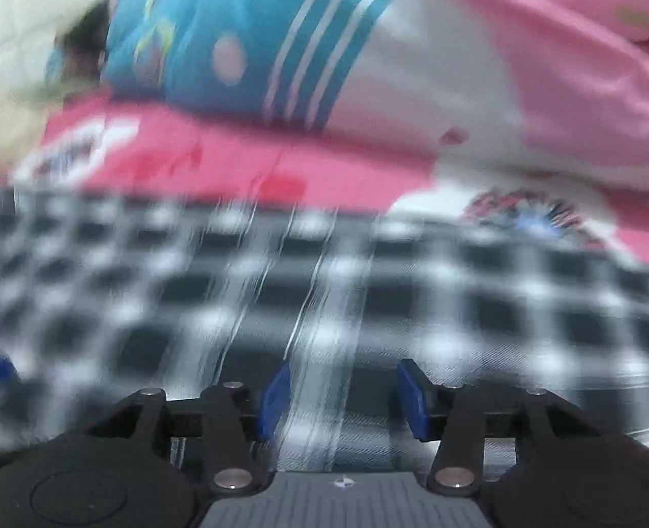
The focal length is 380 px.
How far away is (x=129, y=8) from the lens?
0.61 meters

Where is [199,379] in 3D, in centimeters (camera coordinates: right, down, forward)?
(-6.5, 5.8, 18.0)

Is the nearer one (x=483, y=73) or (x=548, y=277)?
(x=548, y=277)

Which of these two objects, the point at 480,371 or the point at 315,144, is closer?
the point at 480,371

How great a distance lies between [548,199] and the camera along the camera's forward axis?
31.9 centimetres

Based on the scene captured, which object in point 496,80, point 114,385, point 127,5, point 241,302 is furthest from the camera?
point 127,5

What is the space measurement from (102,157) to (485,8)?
471 mm

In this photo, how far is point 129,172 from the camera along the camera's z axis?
15.32 inches

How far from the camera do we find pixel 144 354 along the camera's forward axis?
190mm

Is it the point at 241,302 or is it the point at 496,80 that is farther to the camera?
the point at 496,80

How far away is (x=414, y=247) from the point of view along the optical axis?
24.8 centimetres

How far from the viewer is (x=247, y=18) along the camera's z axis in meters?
0.34

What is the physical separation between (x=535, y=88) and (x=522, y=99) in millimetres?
16

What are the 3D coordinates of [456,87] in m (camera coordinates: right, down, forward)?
(0.113, -0.155, 0.289)

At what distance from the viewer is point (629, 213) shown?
300mm

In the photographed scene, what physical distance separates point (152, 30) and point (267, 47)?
12.36 inches

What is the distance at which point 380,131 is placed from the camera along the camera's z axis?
0.36m

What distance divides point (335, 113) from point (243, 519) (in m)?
0.38

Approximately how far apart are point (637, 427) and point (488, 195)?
9.61 inches

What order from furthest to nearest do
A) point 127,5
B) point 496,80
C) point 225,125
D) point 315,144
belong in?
1. point 127,5
2. point 225,125
3. point 315,144
4. point 496,80

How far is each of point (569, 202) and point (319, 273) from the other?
268 mm

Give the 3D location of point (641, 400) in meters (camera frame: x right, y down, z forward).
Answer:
(0.179, 0.076, 0.148)

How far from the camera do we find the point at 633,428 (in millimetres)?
137
